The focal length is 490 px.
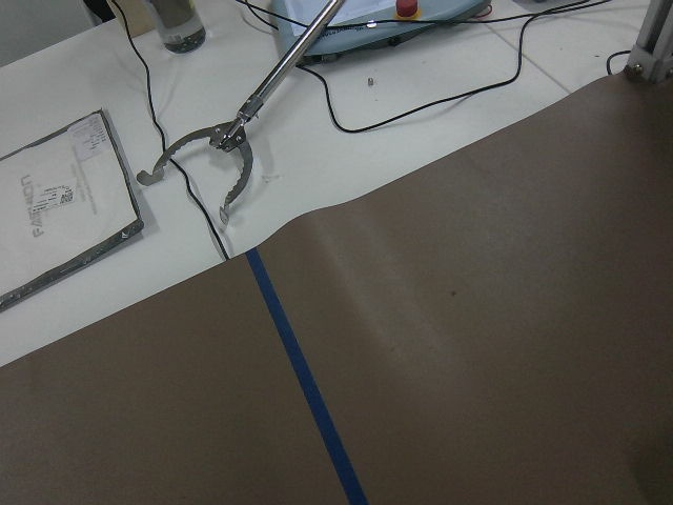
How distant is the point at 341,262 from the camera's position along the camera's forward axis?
37.9 cm

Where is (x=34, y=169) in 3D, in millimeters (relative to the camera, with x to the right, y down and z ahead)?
(-417, -118, 671)

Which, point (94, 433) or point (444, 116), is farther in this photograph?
point (444, 116)

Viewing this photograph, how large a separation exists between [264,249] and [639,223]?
282 mm

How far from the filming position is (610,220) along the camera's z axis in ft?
1.17

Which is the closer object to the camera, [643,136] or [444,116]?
[643,136]

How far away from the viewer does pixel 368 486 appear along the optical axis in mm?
291

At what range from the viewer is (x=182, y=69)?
739mm

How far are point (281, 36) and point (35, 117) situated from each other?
1.296 feet

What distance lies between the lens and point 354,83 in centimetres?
65.4

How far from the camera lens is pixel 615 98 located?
417 mm

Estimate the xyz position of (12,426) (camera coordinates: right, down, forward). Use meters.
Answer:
(-0.237, 0.125, 0.355)

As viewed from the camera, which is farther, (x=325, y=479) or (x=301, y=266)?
(x=301, y=266)

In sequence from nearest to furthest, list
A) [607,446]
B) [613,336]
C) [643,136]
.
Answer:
[607,446], [613,336], [643,136]

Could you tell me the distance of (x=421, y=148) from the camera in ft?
1.88

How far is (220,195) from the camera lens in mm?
587

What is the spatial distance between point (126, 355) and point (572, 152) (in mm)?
385

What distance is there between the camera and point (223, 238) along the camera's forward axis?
552mm

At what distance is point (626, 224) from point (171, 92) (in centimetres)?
61.7

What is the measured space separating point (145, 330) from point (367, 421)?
0.19 meters

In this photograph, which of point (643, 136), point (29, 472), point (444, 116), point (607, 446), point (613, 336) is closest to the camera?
point (607, 446)

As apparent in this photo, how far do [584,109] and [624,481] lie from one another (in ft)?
0.96

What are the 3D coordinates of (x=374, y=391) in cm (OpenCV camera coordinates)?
(2.5, 8.9, 32.1)
